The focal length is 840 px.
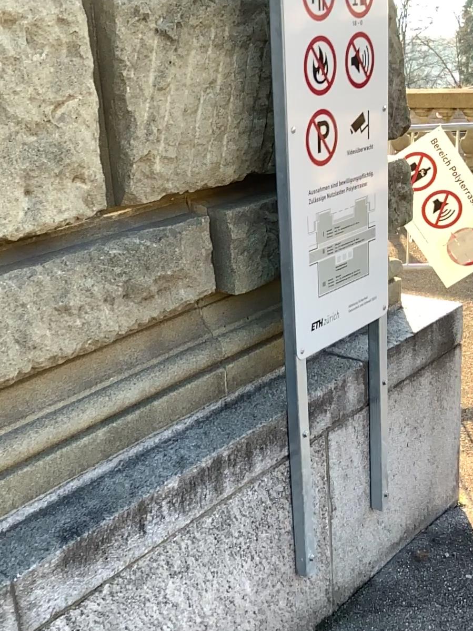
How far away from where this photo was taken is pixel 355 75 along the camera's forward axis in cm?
202

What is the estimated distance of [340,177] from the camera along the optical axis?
80.7 inches

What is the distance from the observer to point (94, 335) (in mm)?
1733

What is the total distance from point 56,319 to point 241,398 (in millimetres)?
650

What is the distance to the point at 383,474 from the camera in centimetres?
248

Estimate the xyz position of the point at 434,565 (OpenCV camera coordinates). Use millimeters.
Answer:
(603, 760, 2624)

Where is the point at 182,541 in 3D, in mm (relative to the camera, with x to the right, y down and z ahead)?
(-121, 497, 1863)

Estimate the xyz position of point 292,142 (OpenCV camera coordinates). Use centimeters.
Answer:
(13, -39, 190)

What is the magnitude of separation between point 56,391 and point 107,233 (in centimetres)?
35

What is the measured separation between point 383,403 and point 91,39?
1.31 metres

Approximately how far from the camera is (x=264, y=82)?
2.03 m

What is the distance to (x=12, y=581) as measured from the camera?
1.50 m

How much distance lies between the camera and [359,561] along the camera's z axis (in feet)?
8.22

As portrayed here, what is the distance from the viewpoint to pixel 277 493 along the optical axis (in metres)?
2.12

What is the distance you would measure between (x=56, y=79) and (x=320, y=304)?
2.83 feet

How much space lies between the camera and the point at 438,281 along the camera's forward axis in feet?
16.0
